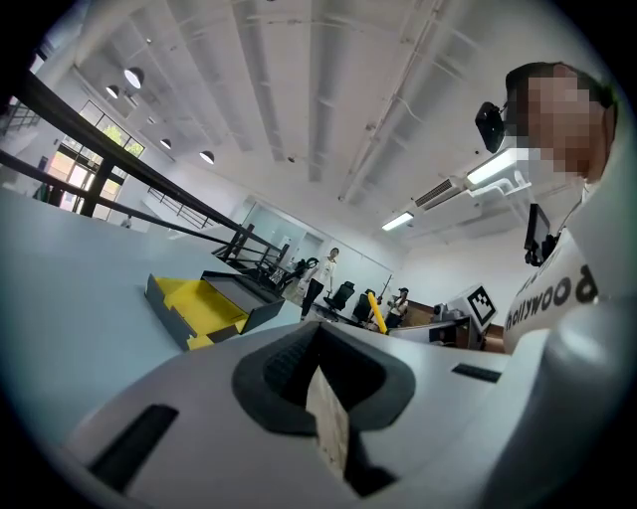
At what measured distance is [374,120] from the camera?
184.2 centimetres

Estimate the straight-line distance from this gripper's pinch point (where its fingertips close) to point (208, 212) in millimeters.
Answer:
1324

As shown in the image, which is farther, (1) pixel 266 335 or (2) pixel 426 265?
(2) pixel 426 265

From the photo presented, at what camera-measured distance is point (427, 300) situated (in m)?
3.030

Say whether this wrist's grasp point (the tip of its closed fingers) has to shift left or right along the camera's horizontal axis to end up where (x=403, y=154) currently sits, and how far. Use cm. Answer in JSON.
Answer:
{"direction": "right", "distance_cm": 152.6}

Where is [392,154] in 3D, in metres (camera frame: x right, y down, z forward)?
(1.387, -1.834, 2.368)

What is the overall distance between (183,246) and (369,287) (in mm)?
4749

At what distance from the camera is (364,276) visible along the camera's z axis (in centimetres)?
464.2

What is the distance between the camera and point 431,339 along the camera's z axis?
0.544 feet

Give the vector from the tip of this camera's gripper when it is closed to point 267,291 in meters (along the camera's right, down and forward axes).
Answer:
(-0.202, 0.098, 0.429)

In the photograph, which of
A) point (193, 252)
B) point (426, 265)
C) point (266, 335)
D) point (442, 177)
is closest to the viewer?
point (266, 335)

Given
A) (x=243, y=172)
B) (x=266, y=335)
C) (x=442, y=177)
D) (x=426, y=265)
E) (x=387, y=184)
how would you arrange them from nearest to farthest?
(x=266, y=335) → (x=442, y=177) → (x=387, y=184) → (x=426, y=265) → (x=243, y=172)

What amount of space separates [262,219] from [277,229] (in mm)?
655

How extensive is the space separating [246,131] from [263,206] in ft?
7.990

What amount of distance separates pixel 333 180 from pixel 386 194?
5.091 ft

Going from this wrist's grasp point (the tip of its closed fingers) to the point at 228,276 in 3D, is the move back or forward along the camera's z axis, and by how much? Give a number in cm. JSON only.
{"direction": "forward", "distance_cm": 36.7}

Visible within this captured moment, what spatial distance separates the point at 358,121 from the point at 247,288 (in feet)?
10.131

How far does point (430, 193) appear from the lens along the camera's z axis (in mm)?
2036

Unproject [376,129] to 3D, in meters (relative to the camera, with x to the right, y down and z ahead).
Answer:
(0.909, -1.923, 1.887)

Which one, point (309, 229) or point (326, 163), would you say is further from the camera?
point (309, 229)

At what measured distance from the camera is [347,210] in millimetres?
4781

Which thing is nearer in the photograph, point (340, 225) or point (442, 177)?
point (442, 177)

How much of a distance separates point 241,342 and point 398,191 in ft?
12.731

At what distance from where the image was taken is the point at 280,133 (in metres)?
3.203

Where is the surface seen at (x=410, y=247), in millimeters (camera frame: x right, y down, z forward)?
(3127, -162, 4657)

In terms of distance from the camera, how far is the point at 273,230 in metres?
4.967

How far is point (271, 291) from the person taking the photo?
1.858 ft
